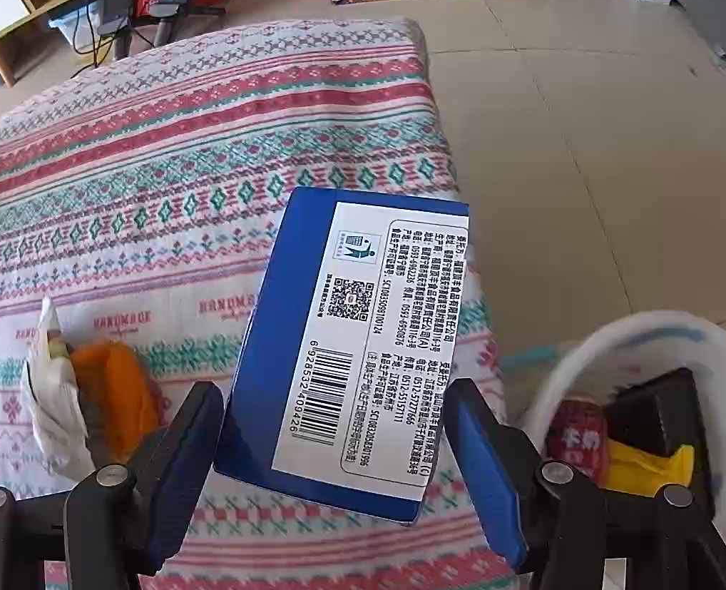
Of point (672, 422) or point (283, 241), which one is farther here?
point (672, 422)

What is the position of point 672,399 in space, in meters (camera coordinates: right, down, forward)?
(0.206, 0.071, 0.233)

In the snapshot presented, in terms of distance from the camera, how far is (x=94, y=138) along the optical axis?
0.894 ft

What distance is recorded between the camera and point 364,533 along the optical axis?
17.4 centimetres

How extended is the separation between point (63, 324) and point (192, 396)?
0.599 ft

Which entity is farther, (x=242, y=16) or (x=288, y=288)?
(x=242, y=16)

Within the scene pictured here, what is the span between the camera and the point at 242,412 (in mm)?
111

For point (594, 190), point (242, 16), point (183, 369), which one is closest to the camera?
point (183, 369)

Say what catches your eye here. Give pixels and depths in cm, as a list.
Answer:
- dark blue box (347, 345): 11.5 cm

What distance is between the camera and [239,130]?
258mm

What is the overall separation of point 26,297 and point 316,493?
24.9cm

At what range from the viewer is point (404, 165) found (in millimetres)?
250

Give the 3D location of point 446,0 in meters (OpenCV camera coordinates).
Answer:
(0.194, -0.640, 0.793)

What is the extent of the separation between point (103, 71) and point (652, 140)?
0.83 meters

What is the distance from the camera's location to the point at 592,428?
240 mm

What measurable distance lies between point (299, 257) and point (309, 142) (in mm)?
149

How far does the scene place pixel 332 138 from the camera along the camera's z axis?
253 mm

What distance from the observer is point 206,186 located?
24.5cm
